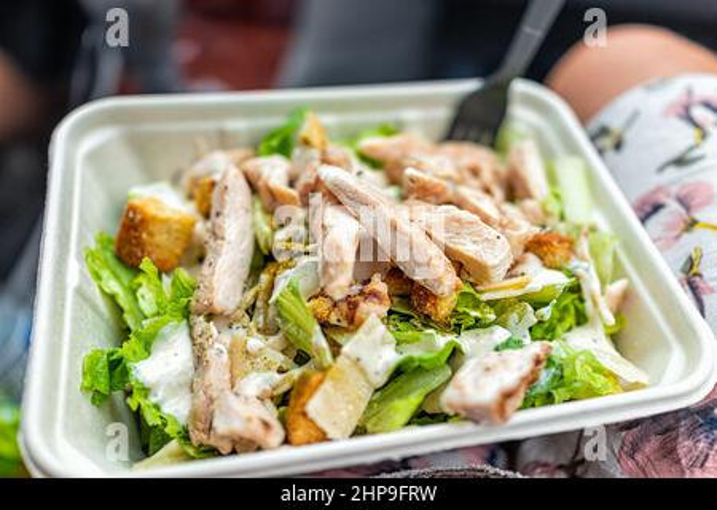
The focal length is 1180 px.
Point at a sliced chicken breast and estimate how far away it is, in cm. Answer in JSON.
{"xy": [227, 247], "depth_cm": 37.5}
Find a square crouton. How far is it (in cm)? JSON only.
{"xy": [153, 233], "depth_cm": 38.7}
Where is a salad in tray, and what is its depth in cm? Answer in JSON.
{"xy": [354, 292], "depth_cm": 35.2}
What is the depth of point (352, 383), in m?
0.34
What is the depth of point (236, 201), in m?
0.39
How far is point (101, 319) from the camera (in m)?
0.38
